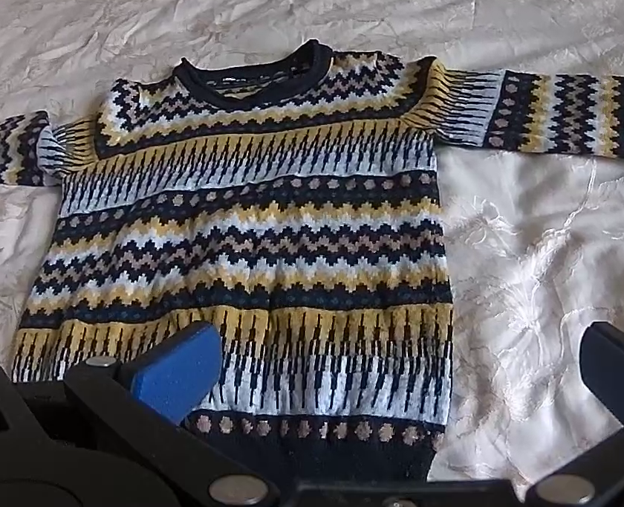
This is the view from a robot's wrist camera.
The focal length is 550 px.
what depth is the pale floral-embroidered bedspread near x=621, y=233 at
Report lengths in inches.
16.2 inches.
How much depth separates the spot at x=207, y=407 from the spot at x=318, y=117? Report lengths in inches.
7.4 inches.
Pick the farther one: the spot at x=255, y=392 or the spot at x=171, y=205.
The spot at x=171, y=205.
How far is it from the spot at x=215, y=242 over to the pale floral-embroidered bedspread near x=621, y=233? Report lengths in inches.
13.6 inches.
